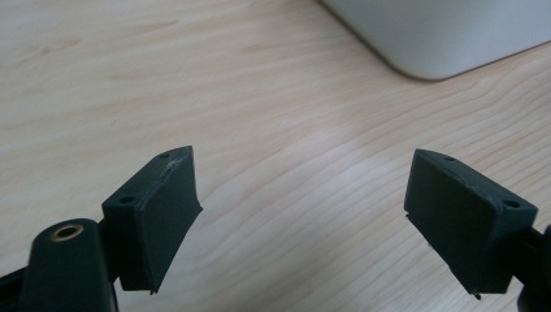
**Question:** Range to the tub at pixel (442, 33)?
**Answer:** 17.0 centimeters

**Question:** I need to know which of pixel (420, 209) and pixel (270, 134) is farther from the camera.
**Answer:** pixel (270, 134)

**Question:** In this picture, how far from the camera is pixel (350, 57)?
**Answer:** 21.3 centimeters

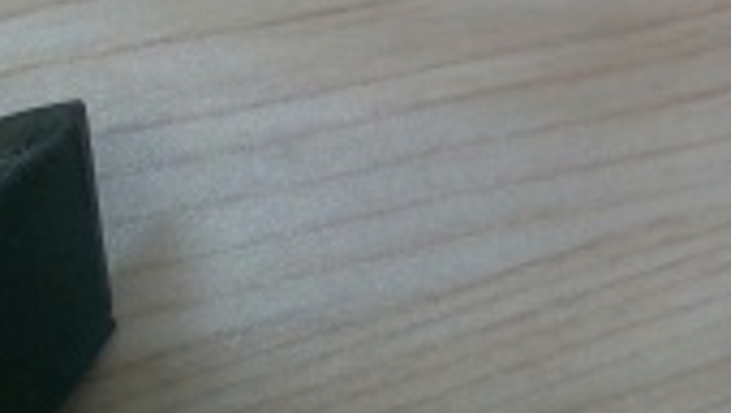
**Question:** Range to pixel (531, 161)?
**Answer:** 10.2 centimeters

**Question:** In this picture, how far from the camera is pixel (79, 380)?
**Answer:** 9.2 centimeters

